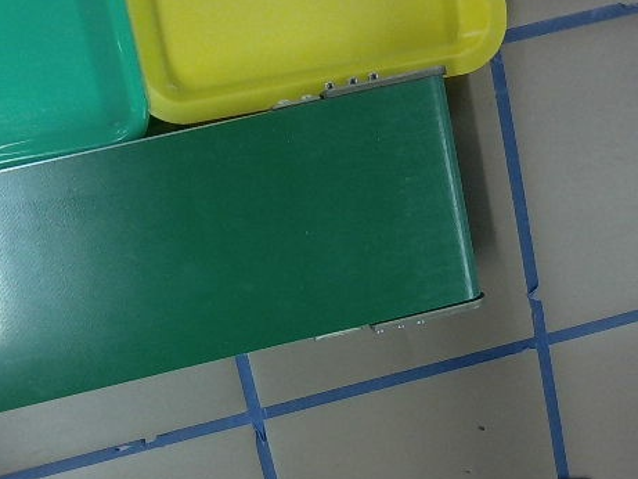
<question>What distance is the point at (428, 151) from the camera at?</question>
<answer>42.1 cm</answer>
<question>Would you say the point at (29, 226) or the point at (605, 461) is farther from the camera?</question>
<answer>the point at (605, 461)</answer>
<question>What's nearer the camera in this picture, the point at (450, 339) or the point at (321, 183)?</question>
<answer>the point at (321, 183)</answer>
